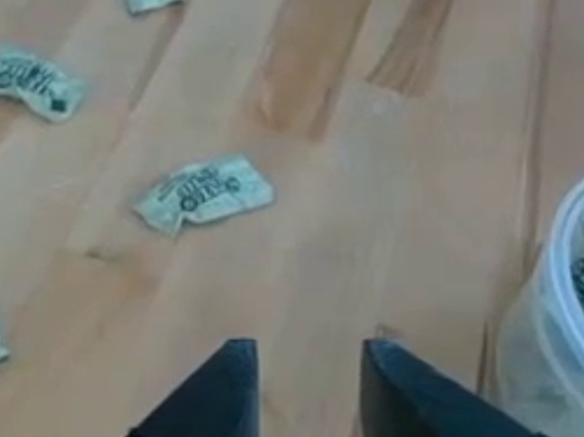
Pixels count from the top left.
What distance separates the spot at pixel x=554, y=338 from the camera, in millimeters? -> 239 mm
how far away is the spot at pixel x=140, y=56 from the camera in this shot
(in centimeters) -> 36.5 cm
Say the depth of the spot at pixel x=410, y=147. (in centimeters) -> 36.3 cm
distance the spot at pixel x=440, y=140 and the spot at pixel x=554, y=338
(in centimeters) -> 14.9 cm
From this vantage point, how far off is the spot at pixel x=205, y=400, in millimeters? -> 83 mm
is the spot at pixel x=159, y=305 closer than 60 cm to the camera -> yes
